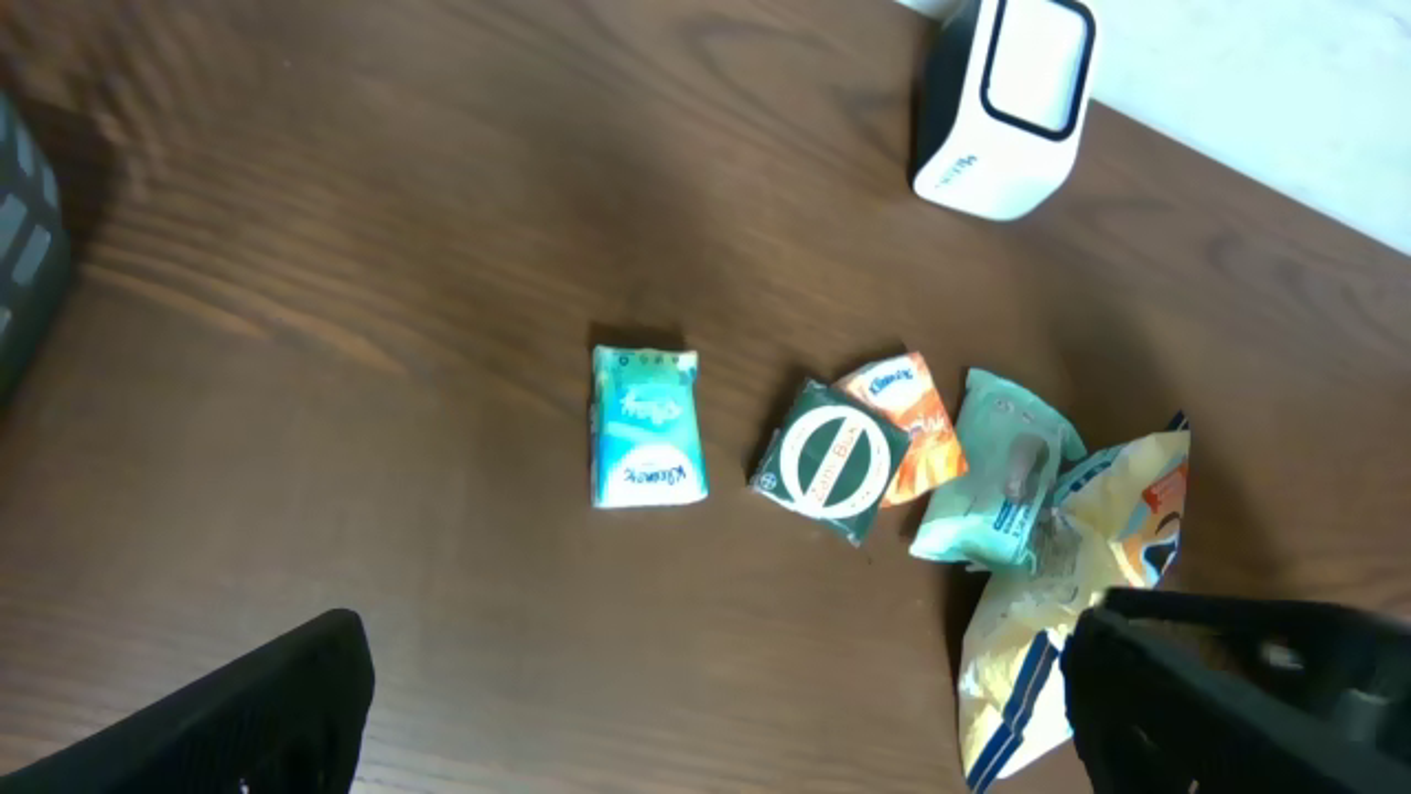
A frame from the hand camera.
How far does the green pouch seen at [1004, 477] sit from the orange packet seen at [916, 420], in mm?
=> 58 millimeters
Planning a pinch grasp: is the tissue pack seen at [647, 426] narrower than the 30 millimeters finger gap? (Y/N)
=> N
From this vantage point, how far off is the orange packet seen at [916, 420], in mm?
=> 388 millimeters
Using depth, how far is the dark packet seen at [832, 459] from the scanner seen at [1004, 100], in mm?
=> 240 millimeters
